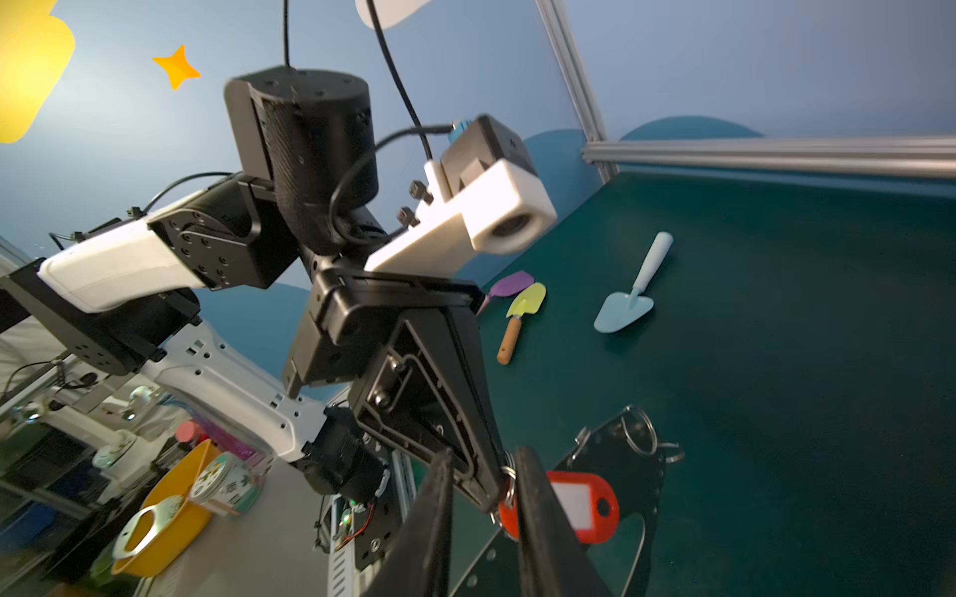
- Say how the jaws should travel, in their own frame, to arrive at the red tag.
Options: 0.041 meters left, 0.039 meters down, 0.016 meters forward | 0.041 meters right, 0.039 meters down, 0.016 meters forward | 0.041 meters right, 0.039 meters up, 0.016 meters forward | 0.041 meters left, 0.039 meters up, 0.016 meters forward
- 0.041 meters right, 0.039 meters down, 0.016 meters forward
